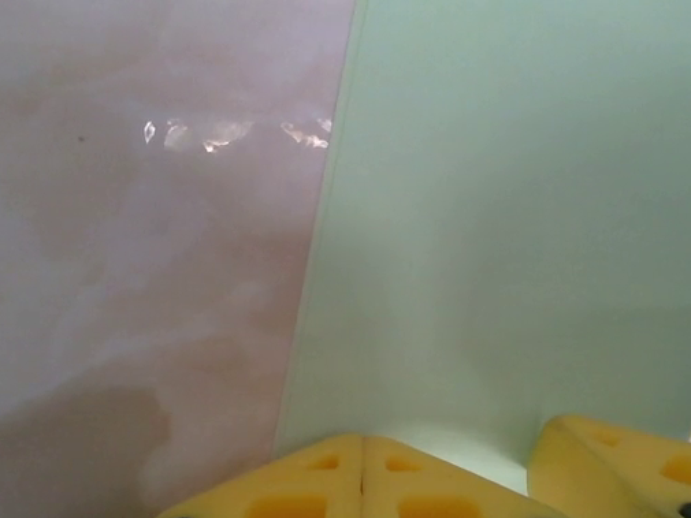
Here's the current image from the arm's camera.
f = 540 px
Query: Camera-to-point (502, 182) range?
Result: 0.095 m
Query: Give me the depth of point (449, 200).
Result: 0.090 m
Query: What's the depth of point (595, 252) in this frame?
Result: 0.112 m
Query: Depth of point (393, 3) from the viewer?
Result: 0.076 m
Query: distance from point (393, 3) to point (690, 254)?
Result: 0.102 m
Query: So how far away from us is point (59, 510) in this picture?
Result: 0.071 m
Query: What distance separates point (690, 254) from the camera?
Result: 0.130 m
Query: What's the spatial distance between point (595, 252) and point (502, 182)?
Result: 0.033 m
